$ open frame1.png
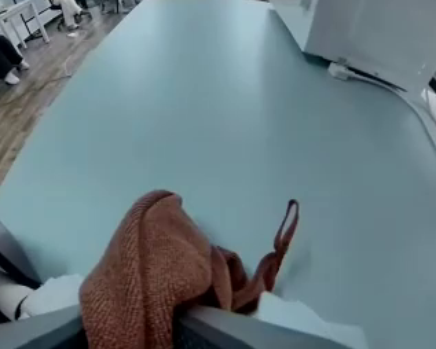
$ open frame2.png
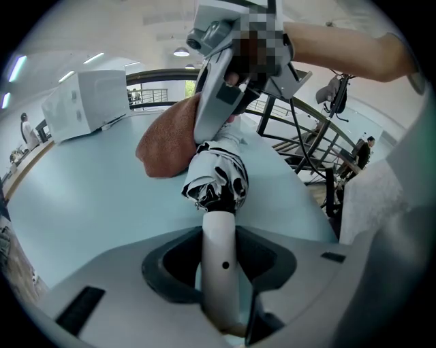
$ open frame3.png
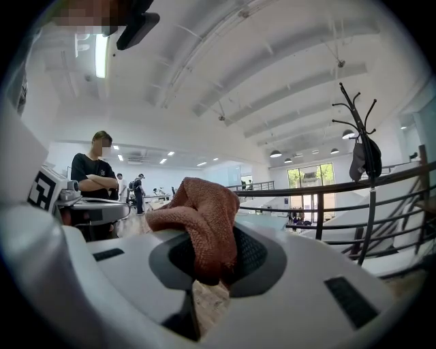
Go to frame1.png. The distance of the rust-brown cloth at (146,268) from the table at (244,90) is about 299 millimetres.
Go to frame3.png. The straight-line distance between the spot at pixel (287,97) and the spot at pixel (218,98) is 2334 millimetres.
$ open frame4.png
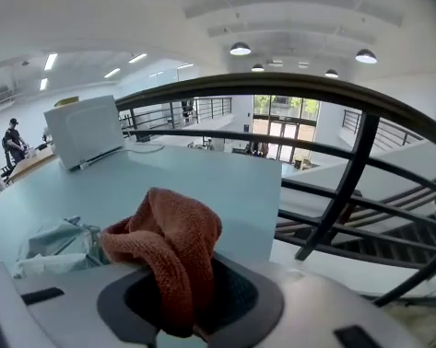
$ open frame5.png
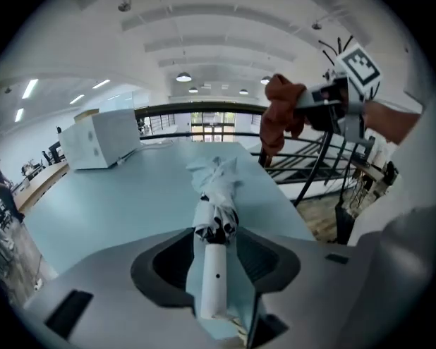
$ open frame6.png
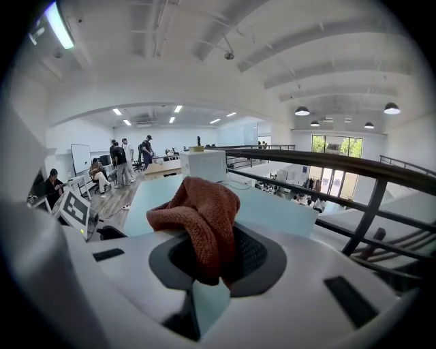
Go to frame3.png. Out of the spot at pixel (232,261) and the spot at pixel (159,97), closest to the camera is the spot at pixel (232,261).
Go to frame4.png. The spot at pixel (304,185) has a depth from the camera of 565 millimetres.
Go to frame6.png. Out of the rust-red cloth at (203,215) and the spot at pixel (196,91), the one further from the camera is the spot at pixel (196,91).
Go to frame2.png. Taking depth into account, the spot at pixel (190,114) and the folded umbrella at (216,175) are 73 millimetres apart.
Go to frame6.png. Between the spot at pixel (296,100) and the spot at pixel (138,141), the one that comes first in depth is the spot at pixel (296,100).
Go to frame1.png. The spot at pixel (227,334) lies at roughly 66 millimetres from the camera.
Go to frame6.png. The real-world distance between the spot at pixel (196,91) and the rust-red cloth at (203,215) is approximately 3154 millimetres.
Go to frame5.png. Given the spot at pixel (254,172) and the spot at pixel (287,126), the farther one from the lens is the spot at pixel (254,172).
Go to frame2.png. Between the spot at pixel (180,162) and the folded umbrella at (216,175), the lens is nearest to the folded umbrella at (216,175).
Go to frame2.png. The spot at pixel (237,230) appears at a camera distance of 89 millimetres.
